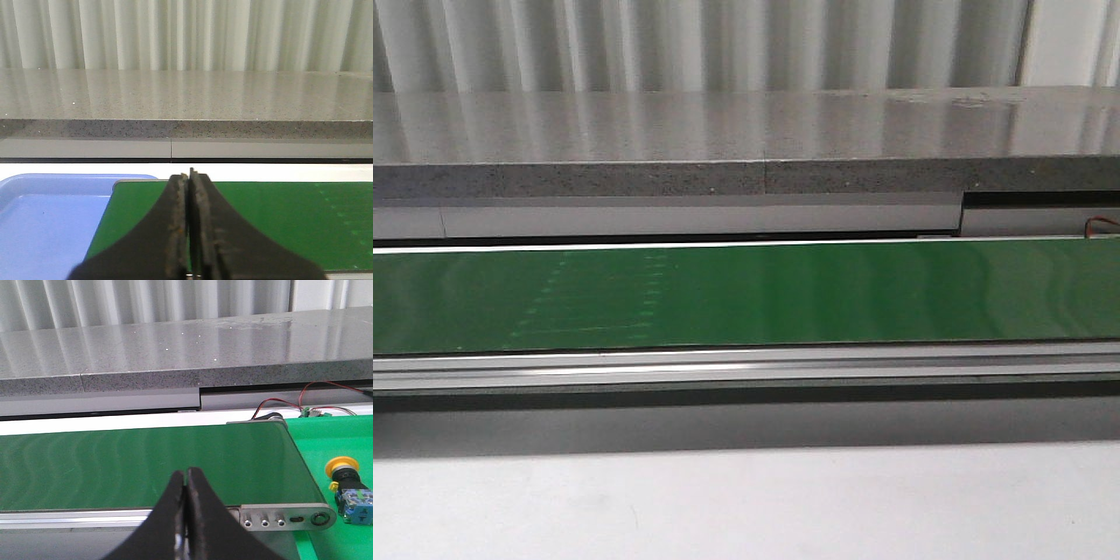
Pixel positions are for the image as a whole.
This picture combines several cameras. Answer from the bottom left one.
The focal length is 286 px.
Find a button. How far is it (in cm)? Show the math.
Position in the image: (348, 489)
Edge pixels: (339, 456), (363, 524)
Size in pixels = √((363 − 339)² + (524 − 456)²) = 72 px
Physical size ≈ 8.2 cm
Depth = focal length × physical size / size in pixels = 286 × 8.2 / 72 = 32.6 cm
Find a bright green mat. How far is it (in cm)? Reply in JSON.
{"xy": [338, 444], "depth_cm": 43.6}
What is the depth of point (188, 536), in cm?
9.7
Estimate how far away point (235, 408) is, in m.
0.58
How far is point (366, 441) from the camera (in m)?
0.44
